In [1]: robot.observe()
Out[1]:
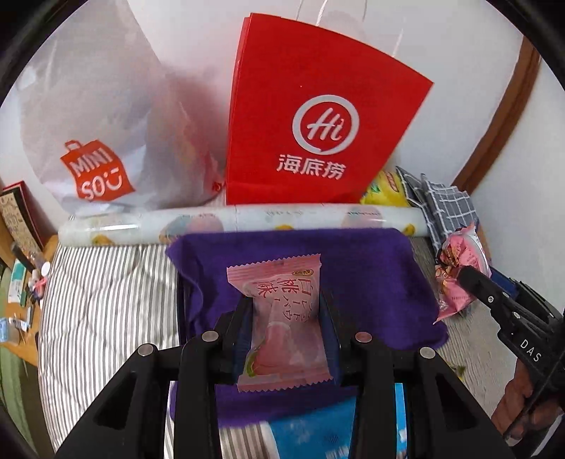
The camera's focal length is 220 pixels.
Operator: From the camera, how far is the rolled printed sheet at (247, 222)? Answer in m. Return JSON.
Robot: {"answer_m": 0.261}
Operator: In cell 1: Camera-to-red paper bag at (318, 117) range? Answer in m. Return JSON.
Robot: {"answer_m": 0.223}
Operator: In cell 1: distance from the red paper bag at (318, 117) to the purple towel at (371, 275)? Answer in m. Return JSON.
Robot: {"answer_m": 0.229}
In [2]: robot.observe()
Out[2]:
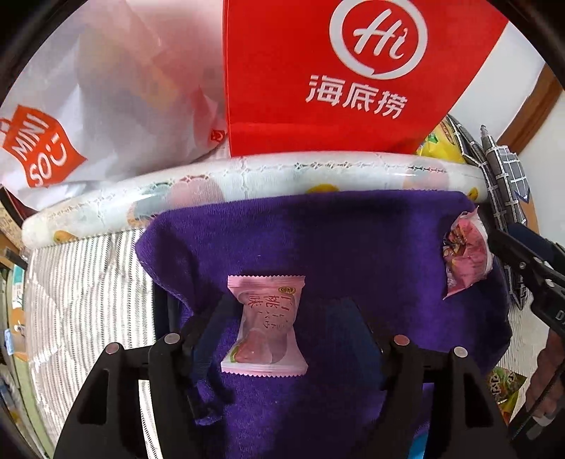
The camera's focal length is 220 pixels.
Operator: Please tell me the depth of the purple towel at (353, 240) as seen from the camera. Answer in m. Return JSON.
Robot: {"answer_m": 0.181}
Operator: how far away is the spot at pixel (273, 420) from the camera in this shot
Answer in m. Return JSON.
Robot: {"answer_m": 0.116}
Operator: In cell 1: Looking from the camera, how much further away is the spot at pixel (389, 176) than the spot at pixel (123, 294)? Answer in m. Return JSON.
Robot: {"answer_m": 0.216}
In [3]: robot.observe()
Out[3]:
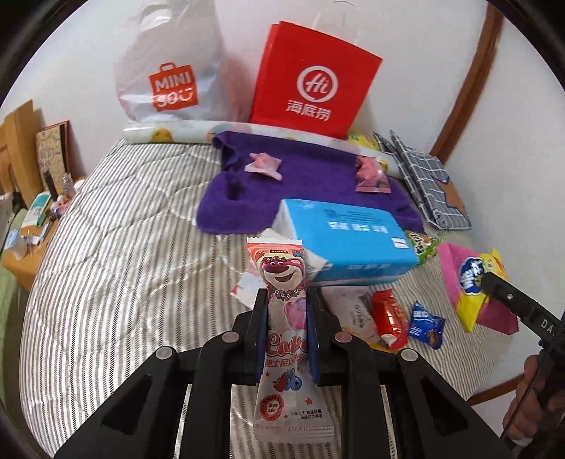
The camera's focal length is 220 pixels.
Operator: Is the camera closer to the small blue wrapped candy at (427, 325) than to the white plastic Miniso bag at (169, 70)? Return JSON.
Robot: {"answer": true}
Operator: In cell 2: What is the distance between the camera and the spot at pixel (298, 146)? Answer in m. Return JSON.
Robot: {"answer_m": 0.199}
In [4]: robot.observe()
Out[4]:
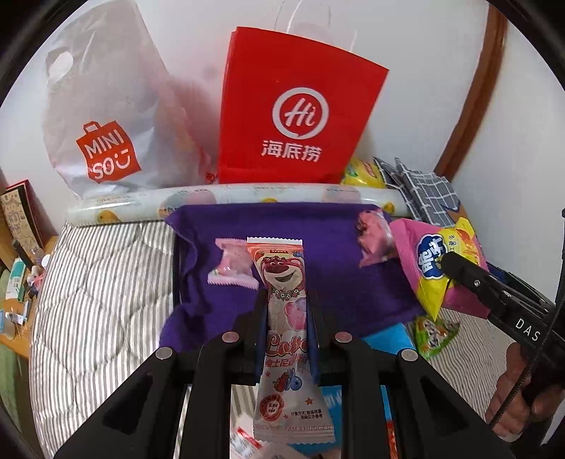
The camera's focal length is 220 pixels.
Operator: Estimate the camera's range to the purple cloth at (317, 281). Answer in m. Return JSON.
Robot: {"answer_m": 0.272}
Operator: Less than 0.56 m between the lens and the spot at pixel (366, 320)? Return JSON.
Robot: {"answer": true}
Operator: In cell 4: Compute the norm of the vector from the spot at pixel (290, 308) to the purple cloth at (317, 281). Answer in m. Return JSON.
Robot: {"answer_m": 0.169}
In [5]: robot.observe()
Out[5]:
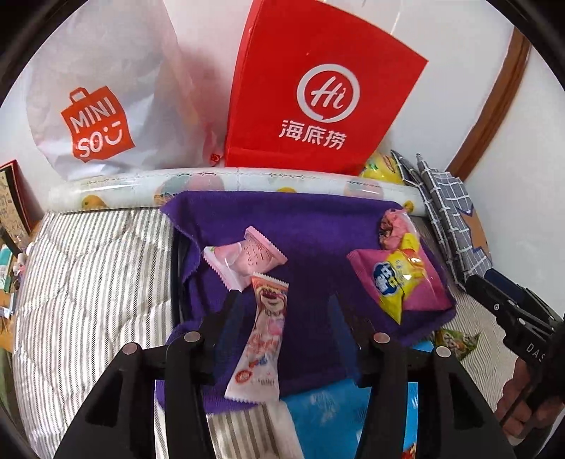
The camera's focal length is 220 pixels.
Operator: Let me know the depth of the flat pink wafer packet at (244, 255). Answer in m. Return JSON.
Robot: {"answer_m": 0.201}
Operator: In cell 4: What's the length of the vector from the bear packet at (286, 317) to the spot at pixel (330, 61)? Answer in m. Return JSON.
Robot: {"answer_m": 0.309}
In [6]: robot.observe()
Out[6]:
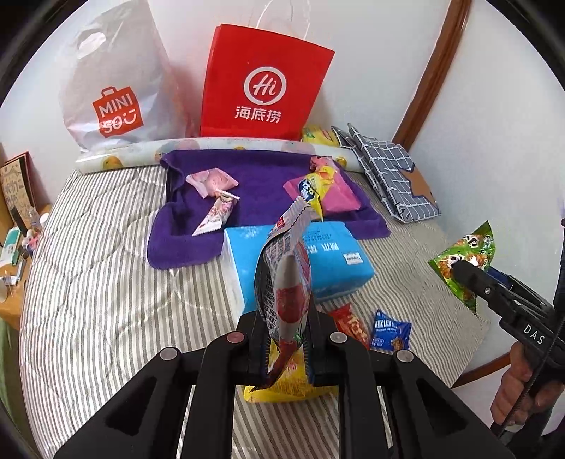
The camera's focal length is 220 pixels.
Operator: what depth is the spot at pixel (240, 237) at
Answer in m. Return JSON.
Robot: {"answer_m": 0.211}
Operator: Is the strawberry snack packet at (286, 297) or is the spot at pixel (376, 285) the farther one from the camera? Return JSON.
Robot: {"answer": "spot at pixel (376, 285)"}
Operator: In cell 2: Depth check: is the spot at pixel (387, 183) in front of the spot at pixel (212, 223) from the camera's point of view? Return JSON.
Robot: {"answer": false}
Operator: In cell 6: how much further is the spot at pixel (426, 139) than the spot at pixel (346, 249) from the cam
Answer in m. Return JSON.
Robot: {"answer_m": 0.365}
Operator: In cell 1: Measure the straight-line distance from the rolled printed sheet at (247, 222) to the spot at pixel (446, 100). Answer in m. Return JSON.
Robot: {"answer_m": 0.511}
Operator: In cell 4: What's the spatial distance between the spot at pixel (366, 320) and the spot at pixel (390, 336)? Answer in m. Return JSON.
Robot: {"answer_m": 0.067}
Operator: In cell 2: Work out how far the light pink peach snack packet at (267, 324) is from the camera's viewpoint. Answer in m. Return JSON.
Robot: {"answer_m": 0.128}
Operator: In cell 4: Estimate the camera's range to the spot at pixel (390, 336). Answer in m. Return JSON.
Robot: {"answer_m": 0.179}
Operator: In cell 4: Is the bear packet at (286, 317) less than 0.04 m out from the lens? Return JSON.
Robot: {"answer": false}
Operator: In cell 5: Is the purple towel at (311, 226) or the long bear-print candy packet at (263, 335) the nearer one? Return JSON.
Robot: {"answer": "long bear-print candy packet"}
